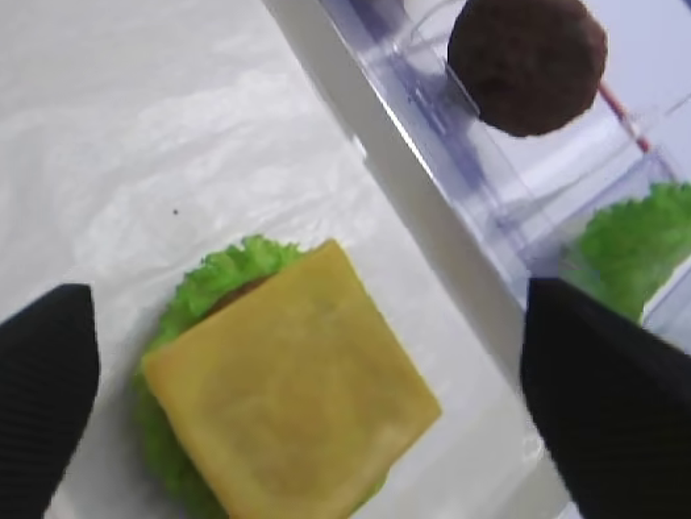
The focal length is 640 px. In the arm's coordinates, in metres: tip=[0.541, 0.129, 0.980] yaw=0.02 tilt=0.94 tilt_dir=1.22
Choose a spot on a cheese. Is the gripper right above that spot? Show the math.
Cheese: at (295, 398)
Going straight down, the gripper lands at: (142, 413)
Error right in the image ≈ 0.047 m
Error up in the image ≈ 0.004 m
Image right, in the arm's axes = (cos(yaw), sin(yaw)) = (cos(0.02), sin(0.02)) = (1.000, 0.020)
Image up, in the arm's axes = (-sin(yaw), cos(yaw)) = (-0.020, 1.000)
Move = error right × image right + error up × image up = 0.047 × (1.000, 0.020) + 0.004 × (-0.020, 1.000) = (0.047, 0.005) m
New position = tip + move = (0.541, 0.129) + (0.047, 0.005) = (0.588, 0.134) m
Distance to move = √(0.047² + 0.005²) = 0.047 m
Lined up (within 0.02 m)? 0.047 ≥ 0.02, so no
